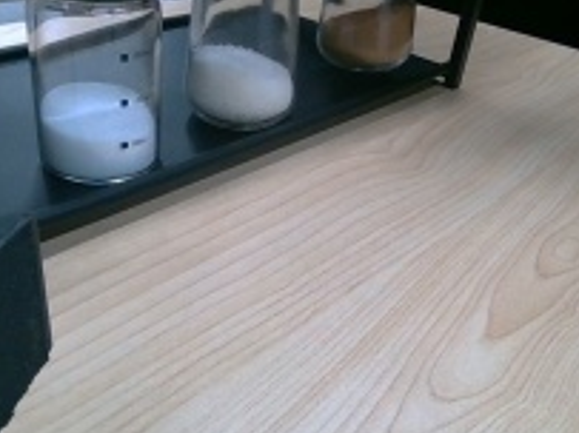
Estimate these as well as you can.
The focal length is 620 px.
how far away is the point at (409, 172) from the camera in this shot
Round it.
About 0.36 metres
Can you tell how far the point at (303, 249) is from the camera? Round it.
About 0.28 metres
Tell me the distance from the viewpoint to the point at (474, 152). Round it.
About 0.40 metres
From the point at (409, 172), how far is the point at (221, 72)? Round it.
About 0.12 metres
What's the 3D distance the point at (474, 152) to the point at (4, 61)? Round it.
About 0.33 metres
Work out how far the point at (303, 249) is from the point at (149, 118). Round it.
About 0.10 metres
Do you think the point at (144, 29) or the point at (221, 72) is closer to the camera?
The point at (144, 29)
